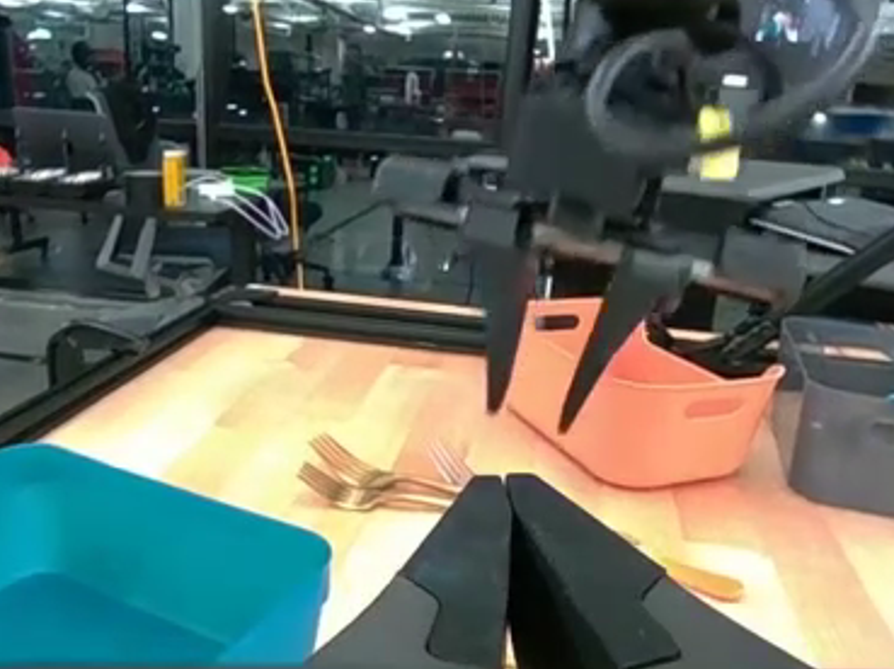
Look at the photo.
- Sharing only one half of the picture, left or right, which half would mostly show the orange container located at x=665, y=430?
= right
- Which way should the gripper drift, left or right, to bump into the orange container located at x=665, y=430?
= right
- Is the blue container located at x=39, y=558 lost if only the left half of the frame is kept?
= no
